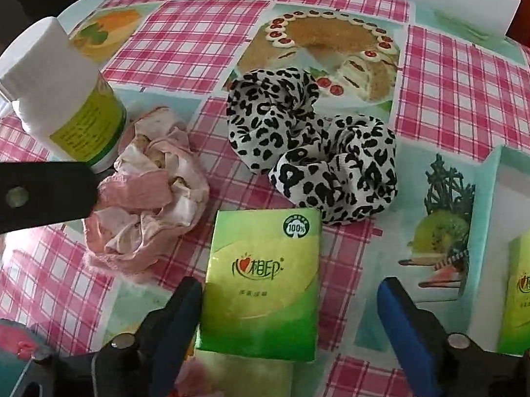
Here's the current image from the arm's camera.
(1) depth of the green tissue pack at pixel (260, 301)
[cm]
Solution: 11 cm or so.
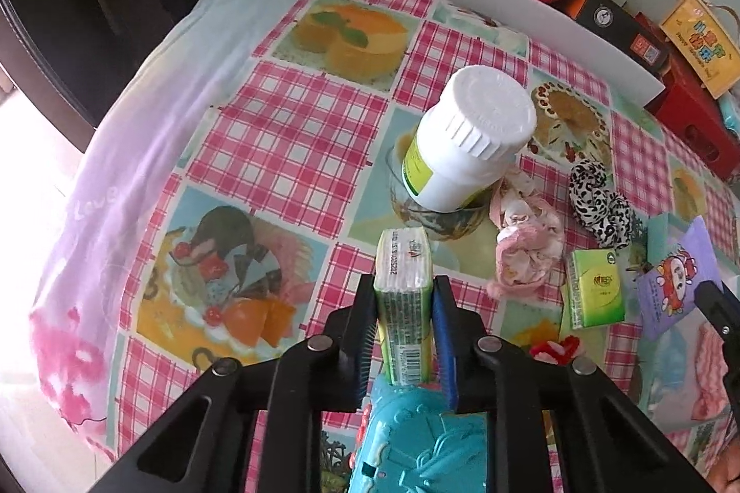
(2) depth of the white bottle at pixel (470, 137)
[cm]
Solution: 14 cm or so.
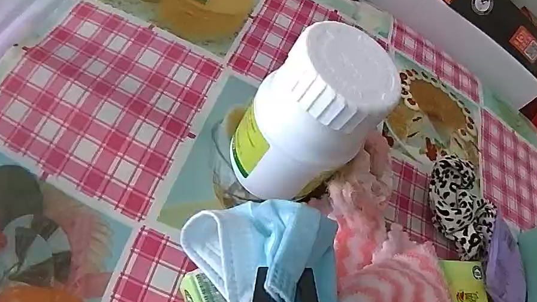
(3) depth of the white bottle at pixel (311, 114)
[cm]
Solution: 14 cm or so.
